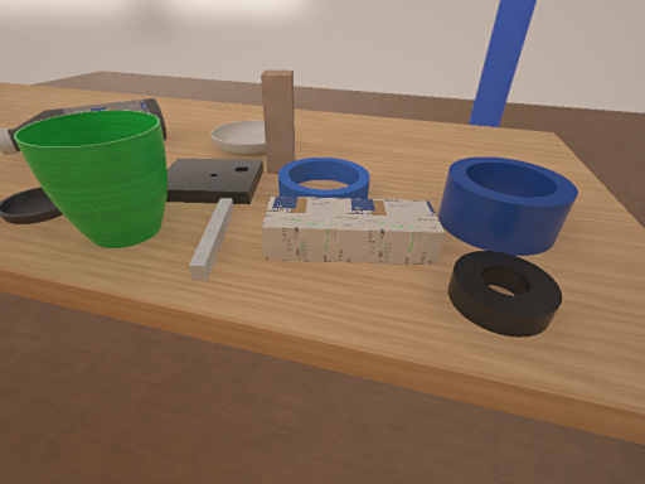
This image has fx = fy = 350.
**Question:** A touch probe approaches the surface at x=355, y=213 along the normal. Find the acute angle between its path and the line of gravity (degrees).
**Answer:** 0°

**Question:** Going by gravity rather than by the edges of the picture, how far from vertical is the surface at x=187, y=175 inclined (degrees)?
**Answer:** 90°

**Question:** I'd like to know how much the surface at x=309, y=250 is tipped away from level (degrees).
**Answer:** 90°

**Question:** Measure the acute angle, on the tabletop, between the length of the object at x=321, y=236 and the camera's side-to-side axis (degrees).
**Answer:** 1°

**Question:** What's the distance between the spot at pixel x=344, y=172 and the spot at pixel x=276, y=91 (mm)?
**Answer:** 114 millimetres

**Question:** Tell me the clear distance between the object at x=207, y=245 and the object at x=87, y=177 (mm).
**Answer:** 41 millimetres

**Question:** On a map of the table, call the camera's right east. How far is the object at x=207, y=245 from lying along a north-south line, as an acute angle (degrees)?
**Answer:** 2°

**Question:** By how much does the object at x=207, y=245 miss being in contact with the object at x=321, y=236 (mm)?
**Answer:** 40 millimetres

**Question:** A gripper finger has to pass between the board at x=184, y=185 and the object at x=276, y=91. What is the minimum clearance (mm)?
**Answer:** 6 millimetres

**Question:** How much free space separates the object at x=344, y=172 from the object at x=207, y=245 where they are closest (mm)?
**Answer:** 51 millimetres

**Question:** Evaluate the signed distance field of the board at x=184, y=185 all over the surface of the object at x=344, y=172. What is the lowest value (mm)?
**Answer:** 27 millimetres

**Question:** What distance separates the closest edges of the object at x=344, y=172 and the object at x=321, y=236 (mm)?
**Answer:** 23 millimetres

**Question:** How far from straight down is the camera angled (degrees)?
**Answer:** 56°

